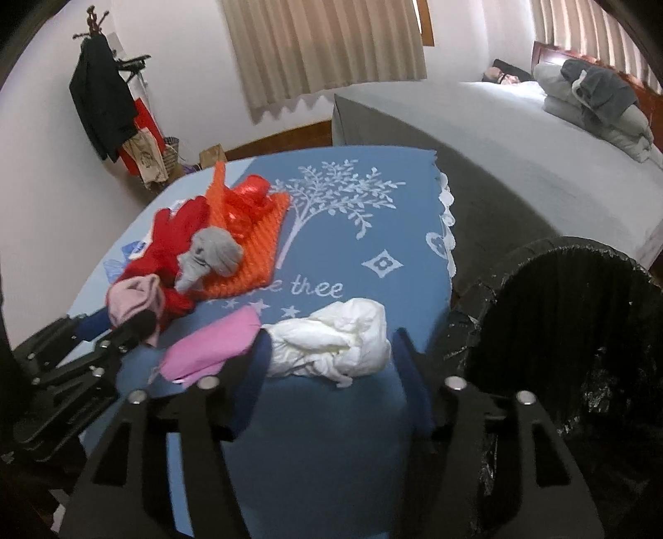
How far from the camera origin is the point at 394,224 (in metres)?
0.24

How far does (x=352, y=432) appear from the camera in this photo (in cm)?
12.6

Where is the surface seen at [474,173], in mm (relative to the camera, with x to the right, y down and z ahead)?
(312, -219, 469)

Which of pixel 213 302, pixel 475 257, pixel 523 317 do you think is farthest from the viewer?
pixel 475 257

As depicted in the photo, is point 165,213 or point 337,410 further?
point 165,213

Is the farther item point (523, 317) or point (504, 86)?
point (504, 86)

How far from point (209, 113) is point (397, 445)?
2.28 metres

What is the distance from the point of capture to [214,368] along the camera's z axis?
0.522 feet

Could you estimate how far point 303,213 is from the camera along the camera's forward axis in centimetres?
28.5

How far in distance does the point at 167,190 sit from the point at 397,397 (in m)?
0.63

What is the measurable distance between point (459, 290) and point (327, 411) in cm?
64.8

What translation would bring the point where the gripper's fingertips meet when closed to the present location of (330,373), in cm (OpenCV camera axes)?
(-0.3, 2.0, 0.3)

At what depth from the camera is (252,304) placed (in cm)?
20.8

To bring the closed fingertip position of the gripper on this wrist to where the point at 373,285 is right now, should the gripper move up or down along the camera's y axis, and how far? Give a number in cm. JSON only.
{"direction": "up", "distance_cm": 2.6}

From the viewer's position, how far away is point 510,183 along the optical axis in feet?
1.25

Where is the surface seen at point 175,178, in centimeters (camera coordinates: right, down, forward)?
(-112.4, -66.4, 147.1)

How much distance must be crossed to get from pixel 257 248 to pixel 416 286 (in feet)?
0.47

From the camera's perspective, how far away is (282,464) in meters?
0.12

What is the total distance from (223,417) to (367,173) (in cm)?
33.2

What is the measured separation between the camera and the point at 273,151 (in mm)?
1970

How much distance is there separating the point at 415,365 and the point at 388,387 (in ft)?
0.21

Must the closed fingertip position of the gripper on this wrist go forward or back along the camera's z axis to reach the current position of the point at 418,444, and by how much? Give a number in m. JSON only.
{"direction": "back", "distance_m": 0.020}

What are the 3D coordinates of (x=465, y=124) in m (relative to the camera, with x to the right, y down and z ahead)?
(0.386, -0.430, 0.573)

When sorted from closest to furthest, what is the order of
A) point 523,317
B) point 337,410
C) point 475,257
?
1. point 337,410
2. point 523,317
3. point 475,257

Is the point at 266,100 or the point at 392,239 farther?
the point at 266,100

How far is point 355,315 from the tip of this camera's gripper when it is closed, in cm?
1.7

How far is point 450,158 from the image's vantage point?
541 millimetres
